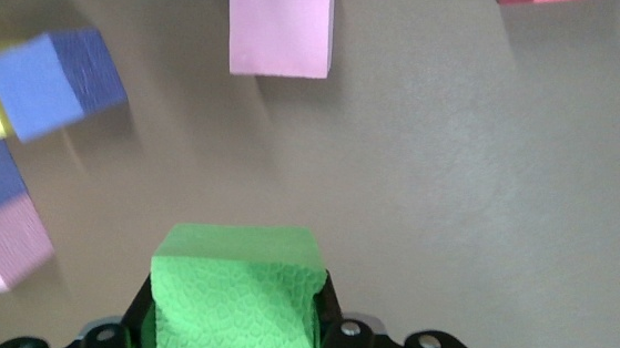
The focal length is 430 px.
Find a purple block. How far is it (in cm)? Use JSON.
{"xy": [281, 3], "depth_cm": 24.6}
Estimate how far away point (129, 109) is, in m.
0.349
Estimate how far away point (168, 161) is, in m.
0.354
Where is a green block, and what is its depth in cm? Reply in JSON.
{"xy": [234, 289], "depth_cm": 13.3}
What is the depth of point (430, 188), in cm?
31.8
